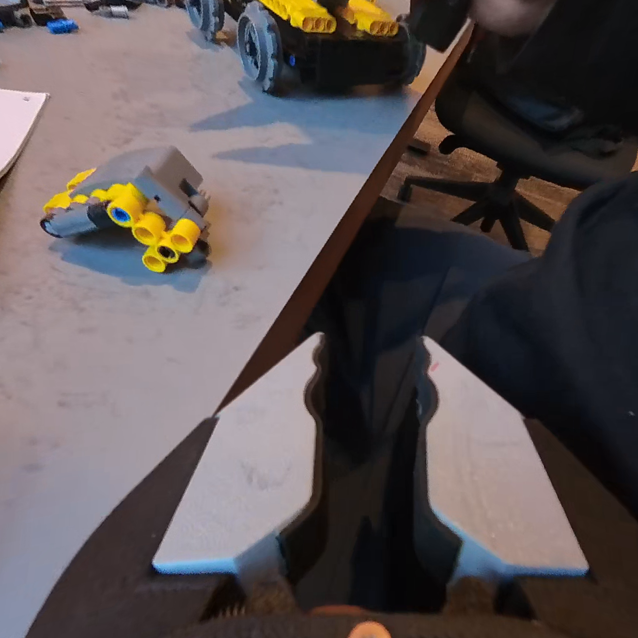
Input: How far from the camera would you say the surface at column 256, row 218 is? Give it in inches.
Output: 7.3
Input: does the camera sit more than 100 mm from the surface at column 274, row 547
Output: no
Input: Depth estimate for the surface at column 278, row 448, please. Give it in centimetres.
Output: 8.4
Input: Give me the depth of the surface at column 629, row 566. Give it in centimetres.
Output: 5.1
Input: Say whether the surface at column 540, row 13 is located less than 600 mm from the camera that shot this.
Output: yes
